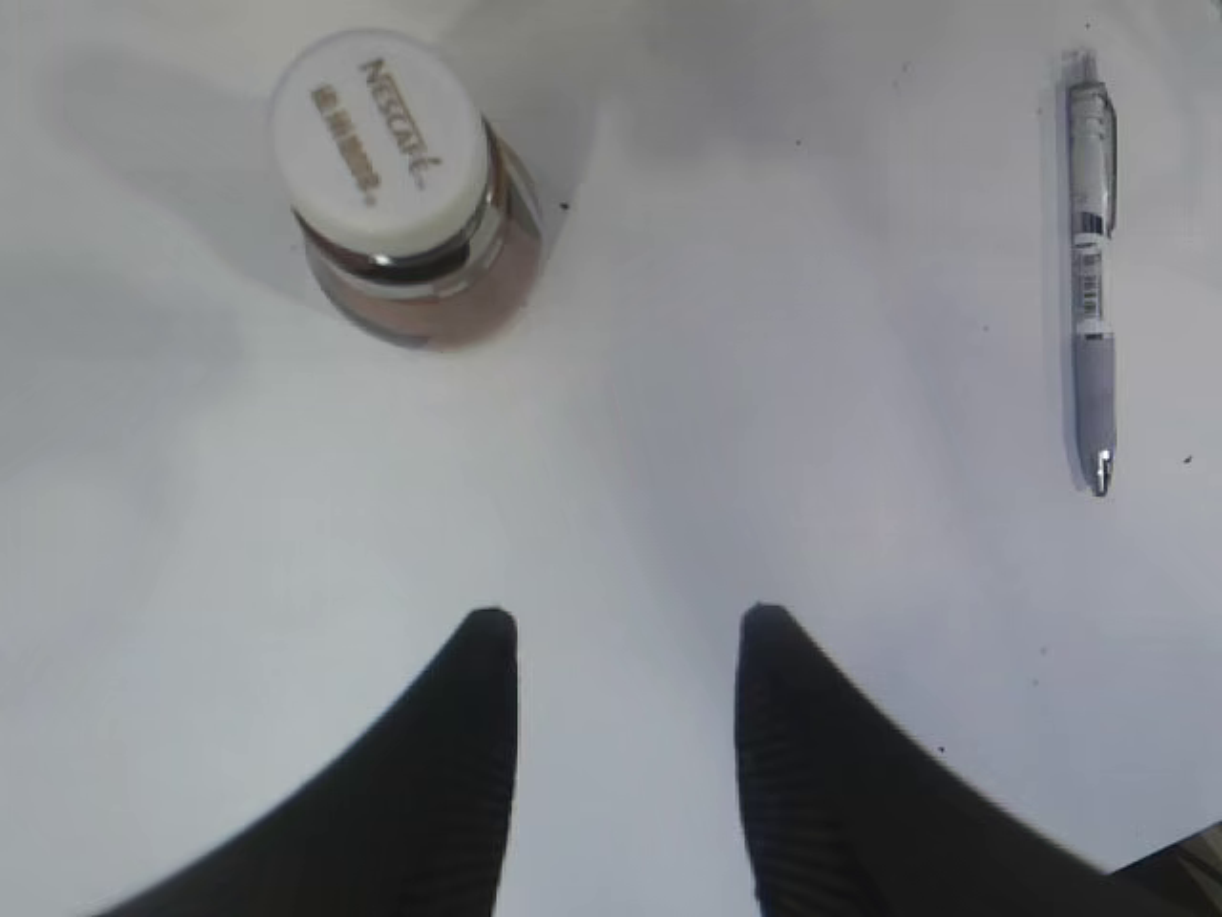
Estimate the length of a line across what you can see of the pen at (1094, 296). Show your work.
Actual size ≈ 15.0 cm
Endpoints: (1091, 54), (1098, 495)
Size in the image = √((1098 - 1091)² + (495 - 54)²) = 441 px
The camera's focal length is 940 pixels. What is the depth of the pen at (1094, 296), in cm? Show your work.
Distance from the camera = focal length · actual size / size in the image = 940 · 15.0 / 441 = 32.0 cm
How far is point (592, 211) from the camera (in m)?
0.306
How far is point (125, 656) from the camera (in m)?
0.298
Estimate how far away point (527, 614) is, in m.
0.312
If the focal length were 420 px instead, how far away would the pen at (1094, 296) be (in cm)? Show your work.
Distance from the camera = focal length · actual size / size in the image = 420 · 15.0 / 441 = 14.3 cm
